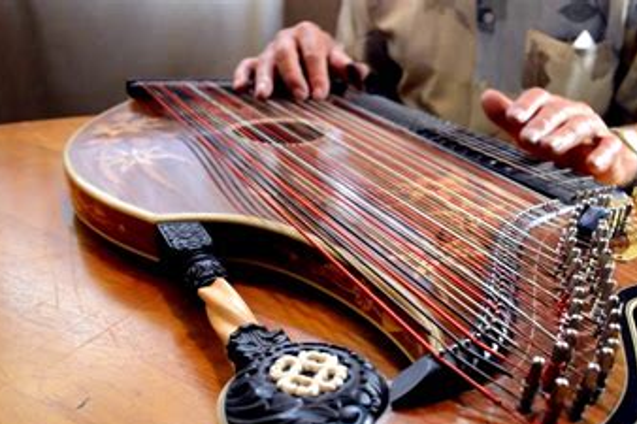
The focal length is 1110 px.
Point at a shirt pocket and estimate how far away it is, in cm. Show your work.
Position in the image: (570, 70)
Opposite edges: (524, 49), (613, 85)
Size in pixels = sqrt((613 - 524)^2 + (85 - 49)^2) = 96 px
Actual size ≈ 10.3 cm
Depth = focal length * actual size / size in pixels = 1110 * 10.3 / 96 = 119.1 cm
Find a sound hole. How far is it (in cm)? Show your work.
Position in the image: (277, 132)
Opposite edges: (234, 130), (321, 132)
Size in pixels = sqrt((321 - 234)^2 + (132 - 130)^2) = 87 px
Actual size ≈ 7.8 cm
Depth = focal length * actual size / size in pixels = 1110 * 7.8 / 87 = 99.5 cm
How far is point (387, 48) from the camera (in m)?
1.291
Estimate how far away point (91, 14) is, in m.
1.382
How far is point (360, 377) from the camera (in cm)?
65.2
